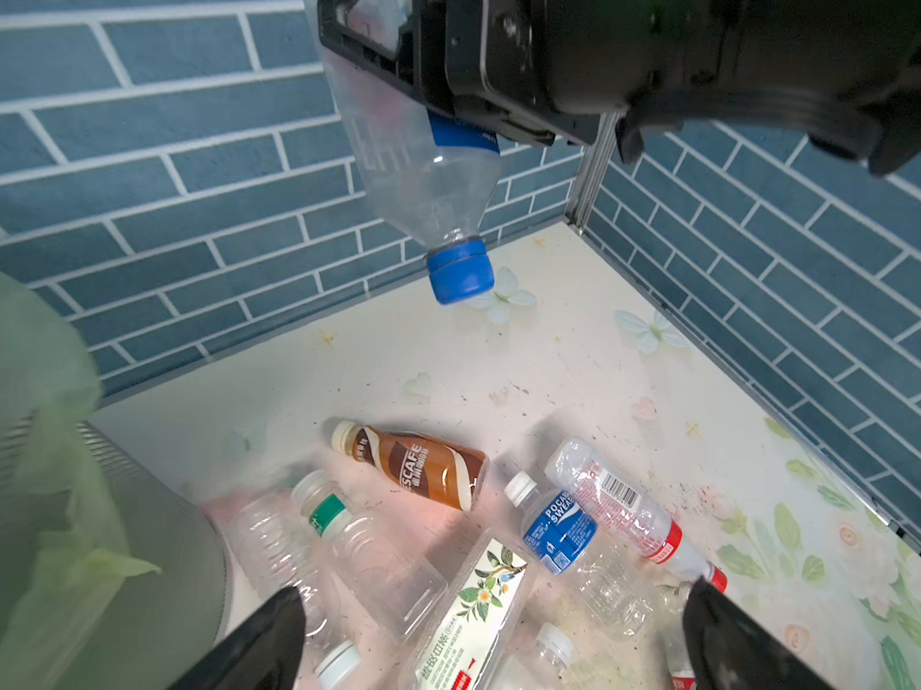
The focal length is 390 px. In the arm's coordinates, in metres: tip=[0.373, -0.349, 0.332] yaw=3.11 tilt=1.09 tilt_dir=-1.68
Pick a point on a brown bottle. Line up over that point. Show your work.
Brown bottle: at (435, 468)
Spot straight below the gripper: (435, 651)
Gap right in the image: about -0.012 m
Gap up in the image: about 0.139 m
Image right, in the arm's axes = (cos(yaw), sin(yaw)) = (cos(3.11), sin(3.11)) = (-1.000, 0.032)
Image up, in the arm's axes = (-sin(yaw), cos(yaw)) = (-0.032, -1.000)
Move = gap right * image right + gap up * image up = -0.012 * (-1.000, 0.032) + 0.139 * (-0.032, -1.000) = (0.008, -0.139) m
Target = tip + move = (0.373, -0.349) + (0.008, -0.139) = (0.381, -0.488) m
Distance to move = sqrt(0.008^2 + (-0.139)^2) = 0.139 m
Lined up to begin with (within 0.02 m)? 0.139 >= 0.02, so no
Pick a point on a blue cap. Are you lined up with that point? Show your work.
Blue cap: at (462, 276)
Spot straight below the gripper: (435, 651)
Gap right in the image: about -0.011 m, after correcting for the viewing angle (in raw pixels, the point is right of the landing spot)
Gap up in the image: about 0.119 m
Image right, in the arm's axes = (cos(yaw), sin(yaw)) = (cos(3.11), sin(3.11)) = (-1.000, 0.032)
Image up, in the arm's axes = (-sin(yaw), cos(yaw)) = (-0.032, -1.000)
Move = gap right * image right + gap up * image up = -0.011 * (-1.000, 0.032) + 0.119 * (-0.032, -1.000) = (0.007, -0.119) m
Target = tip + move = (0.373, -0.349) + (0.007, -0.119) = (0.380, -0.468) m
Distance to move = sqrt(0.007^2 + (-0.119)^2) = 0.119 m
Lined up (within 0.02 m)? 0.119 >= 0.02, so no
